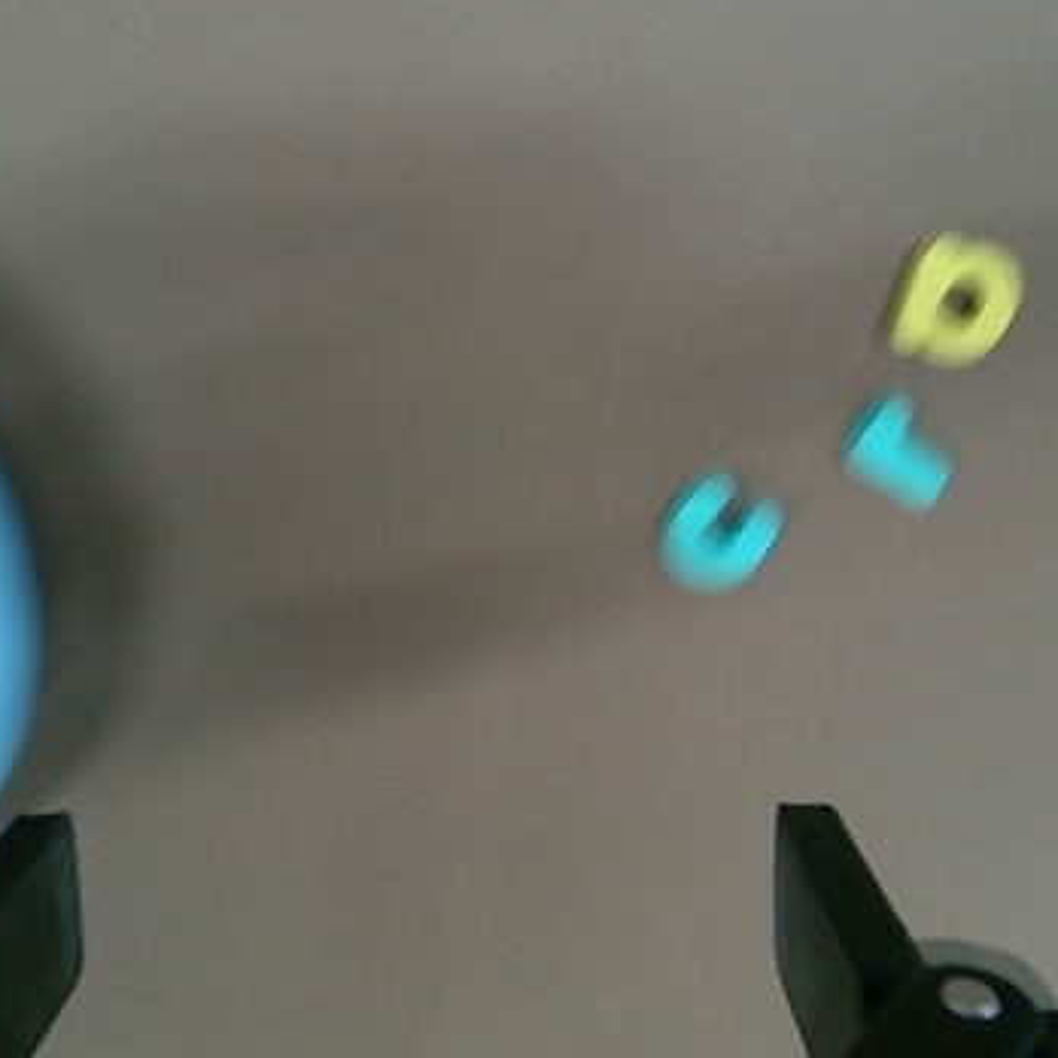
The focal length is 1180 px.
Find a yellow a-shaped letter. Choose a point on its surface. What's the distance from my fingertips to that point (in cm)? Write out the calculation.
Where the fingertips would meet: pixel (434, 835), depth ≈ 16.4 cm
Yellow a-shaped letter: pixel (962, 287), depth ≈ 27.4 cm
Ahead = object depth - fingertip depth = 27.4 - 16.4 = 11.0 cm
Right of the fingertips ≈ 11.6 cm
Down from the fingertips ≈ -8.6 cm
Distance = √(ahead² + right² + down²) = √(11.0² + 11.6² + (-8.6)²) = 18.2 cm
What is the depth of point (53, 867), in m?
0.142
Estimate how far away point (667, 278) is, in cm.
27.4
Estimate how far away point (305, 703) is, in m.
0.307
